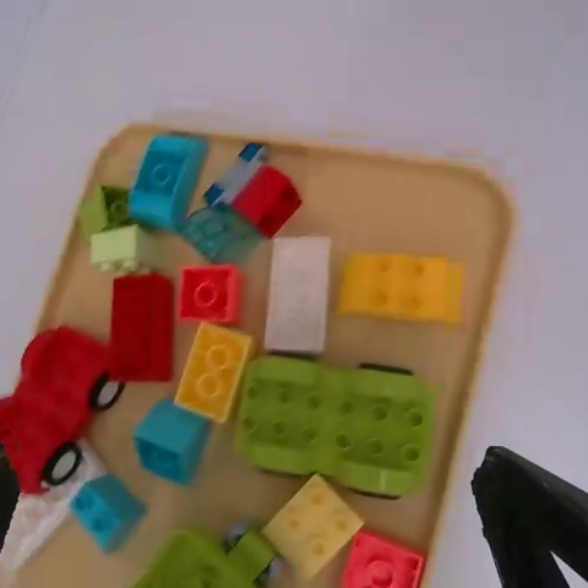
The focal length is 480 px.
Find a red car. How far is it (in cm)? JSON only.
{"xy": [65, 385], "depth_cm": 28.6}
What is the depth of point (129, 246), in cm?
28.6
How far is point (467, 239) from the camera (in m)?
0.254
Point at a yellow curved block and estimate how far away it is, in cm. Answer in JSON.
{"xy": [395, 287], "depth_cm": 24.3}
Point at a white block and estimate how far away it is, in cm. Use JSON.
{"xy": [297, 317], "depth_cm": 26.2}
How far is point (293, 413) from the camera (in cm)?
24.4
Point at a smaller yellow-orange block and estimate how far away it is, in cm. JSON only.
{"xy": [221, 349], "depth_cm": 26.3}
